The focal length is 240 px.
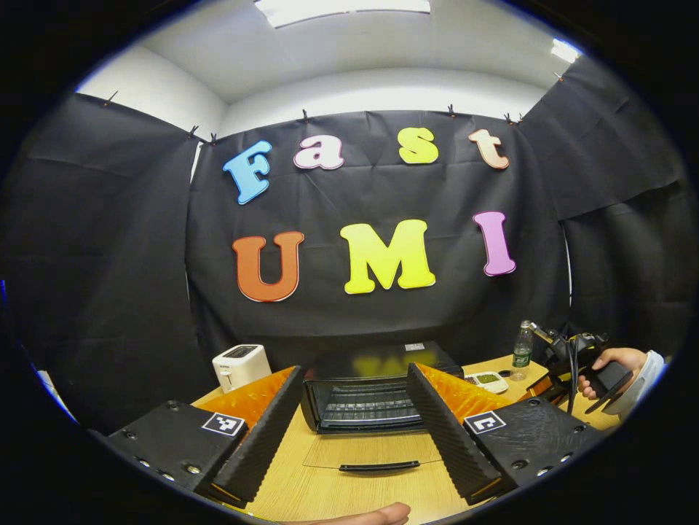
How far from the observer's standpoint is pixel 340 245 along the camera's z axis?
34.36 inches

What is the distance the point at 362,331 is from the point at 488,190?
2.782 feet

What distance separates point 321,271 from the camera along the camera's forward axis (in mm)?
850

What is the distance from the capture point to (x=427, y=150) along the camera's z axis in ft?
2.939

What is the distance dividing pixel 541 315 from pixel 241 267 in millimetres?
1298

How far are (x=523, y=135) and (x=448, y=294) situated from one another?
3.583 ft

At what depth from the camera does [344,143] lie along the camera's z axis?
93.1cm

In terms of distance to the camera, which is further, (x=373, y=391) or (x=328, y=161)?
(x=328, y=161)

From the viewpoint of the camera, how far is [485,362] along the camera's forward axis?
0.650 metres

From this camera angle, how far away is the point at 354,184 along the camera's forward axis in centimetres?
90.3

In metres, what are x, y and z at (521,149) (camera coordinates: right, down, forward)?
(0.884, -0.673, 0.818)

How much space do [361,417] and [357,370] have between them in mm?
151

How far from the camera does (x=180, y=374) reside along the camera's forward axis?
0.656 meters

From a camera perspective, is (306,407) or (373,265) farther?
(373,265)

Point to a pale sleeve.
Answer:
[647, 376]

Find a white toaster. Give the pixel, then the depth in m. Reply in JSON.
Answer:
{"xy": [240, 364], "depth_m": 0.541}

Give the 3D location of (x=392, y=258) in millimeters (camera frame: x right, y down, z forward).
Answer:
(160, -17, 846)

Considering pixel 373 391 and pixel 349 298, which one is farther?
pixel 349 298

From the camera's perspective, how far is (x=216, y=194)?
0.929 meters
